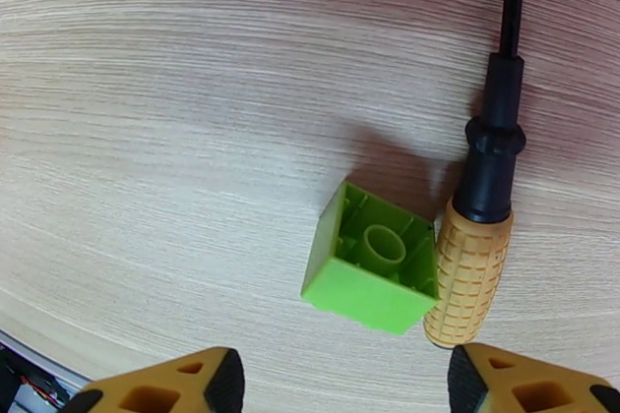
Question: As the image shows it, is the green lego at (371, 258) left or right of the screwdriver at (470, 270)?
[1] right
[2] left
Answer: [2] left

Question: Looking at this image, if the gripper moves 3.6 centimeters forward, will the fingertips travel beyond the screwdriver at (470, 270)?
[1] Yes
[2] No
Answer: [1] Yes

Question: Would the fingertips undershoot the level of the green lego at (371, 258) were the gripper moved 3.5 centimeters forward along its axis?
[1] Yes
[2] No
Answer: [2] No

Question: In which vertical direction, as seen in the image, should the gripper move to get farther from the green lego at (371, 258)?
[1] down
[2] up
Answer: [1] down

